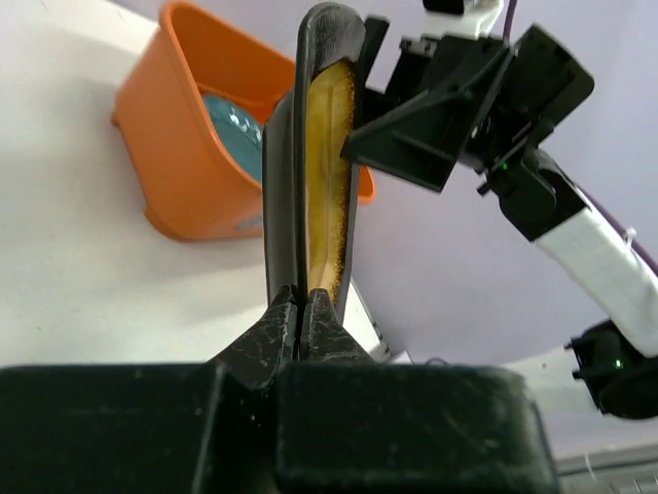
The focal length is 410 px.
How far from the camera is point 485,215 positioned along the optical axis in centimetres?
77.6

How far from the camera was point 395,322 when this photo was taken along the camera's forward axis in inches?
35.08

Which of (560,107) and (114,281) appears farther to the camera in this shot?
(114,281)

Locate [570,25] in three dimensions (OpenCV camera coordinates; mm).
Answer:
(391, -355, 628)

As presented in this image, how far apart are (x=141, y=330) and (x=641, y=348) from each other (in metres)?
0.52

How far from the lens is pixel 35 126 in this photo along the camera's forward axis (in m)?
0.44

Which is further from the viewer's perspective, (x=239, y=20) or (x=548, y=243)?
(x=239, y=20)

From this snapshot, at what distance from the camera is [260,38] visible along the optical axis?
0.88 meters

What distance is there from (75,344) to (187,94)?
27.1 centimetres

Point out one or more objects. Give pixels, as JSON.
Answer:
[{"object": "plate", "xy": [312, 154]}]

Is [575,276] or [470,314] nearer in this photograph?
[575,276]

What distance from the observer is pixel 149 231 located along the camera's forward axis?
50.2cm

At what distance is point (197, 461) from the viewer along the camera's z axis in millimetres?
38

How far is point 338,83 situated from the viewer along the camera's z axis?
22.9 cm

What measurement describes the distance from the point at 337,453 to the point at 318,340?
6.3 centimetres

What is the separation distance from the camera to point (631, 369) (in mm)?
409

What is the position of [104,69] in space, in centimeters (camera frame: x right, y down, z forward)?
(-30.4, -25.4, 56.0)

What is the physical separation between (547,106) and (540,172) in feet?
0.18
